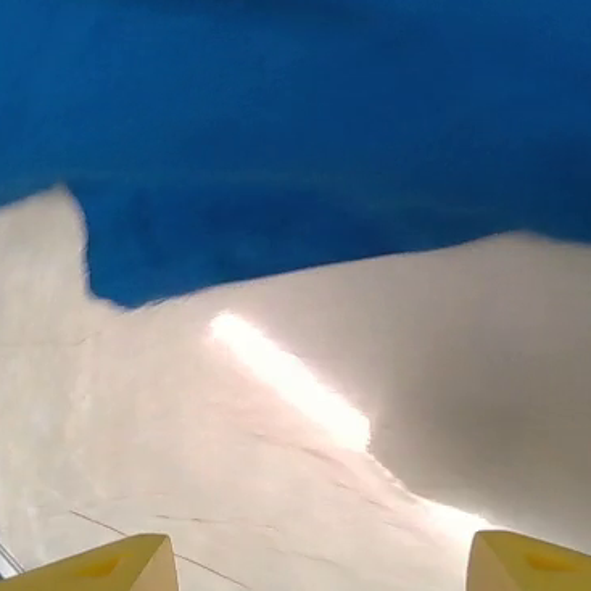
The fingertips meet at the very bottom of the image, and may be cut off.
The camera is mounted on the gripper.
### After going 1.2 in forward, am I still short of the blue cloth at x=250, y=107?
Yes.

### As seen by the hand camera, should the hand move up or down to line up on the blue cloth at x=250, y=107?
up

